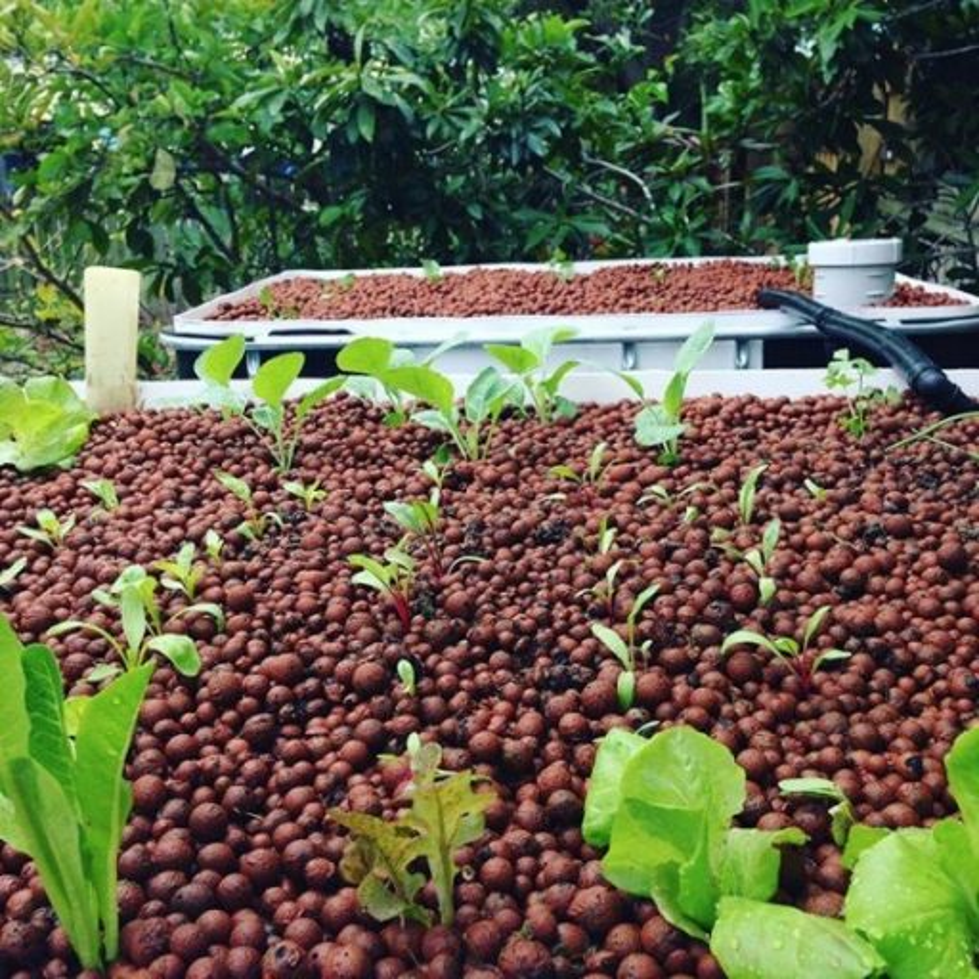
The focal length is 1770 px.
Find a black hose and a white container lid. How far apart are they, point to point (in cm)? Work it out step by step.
Black hose: pixel (880, 347), depth ~ 199.6 cm
White container lid: pixel (855, 251), depth ~ 251.7 cm
Gap in the image plane ~ 19.5 cm
Depth gap = 251.7 - 199.6 = 52.1 cm
Straight-line distance = sqrt(gap in the image plane**2 + depth gap**2) = sqrt(19.5**2 + 52.1**2) = 55.6 cm
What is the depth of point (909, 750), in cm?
122.6
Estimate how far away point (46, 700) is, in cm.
112.1
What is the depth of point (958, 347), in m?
2.42
